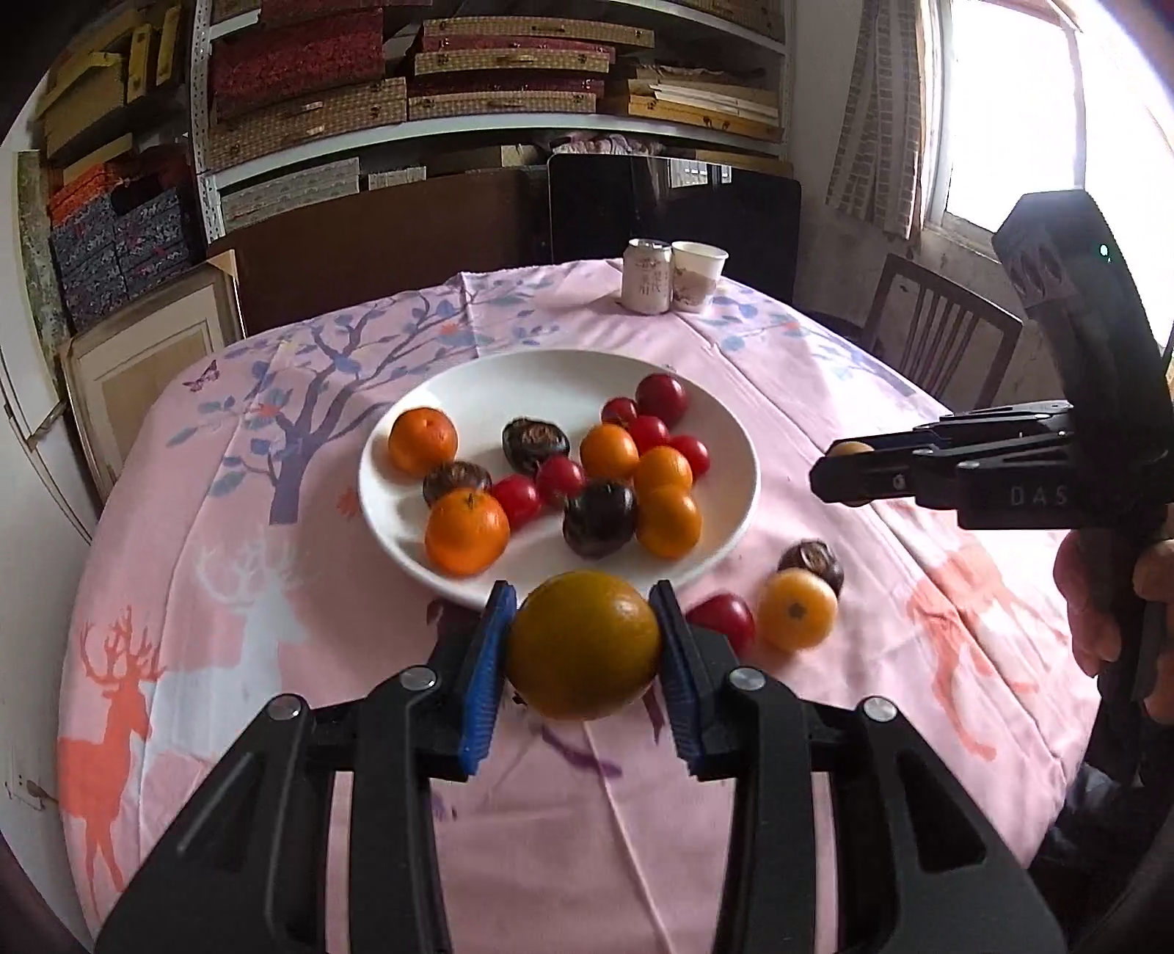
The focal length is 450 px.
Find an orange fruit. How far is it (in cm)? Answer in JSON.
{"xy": [467, 534], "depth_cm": 21.8}
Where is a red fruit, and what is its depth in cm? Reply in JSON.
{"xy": [662, 395], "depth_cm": 32.3}
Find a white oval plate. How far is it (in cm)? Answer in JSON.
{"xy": [564, 389], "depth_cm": 37.1}
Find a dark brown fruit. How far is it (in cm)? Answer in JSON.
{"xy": [808, 555], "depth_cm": 23.6}
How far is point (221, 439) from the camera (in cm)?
33.3
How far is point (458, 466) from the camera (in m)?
0.268
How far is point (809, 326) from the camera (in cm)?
51.2
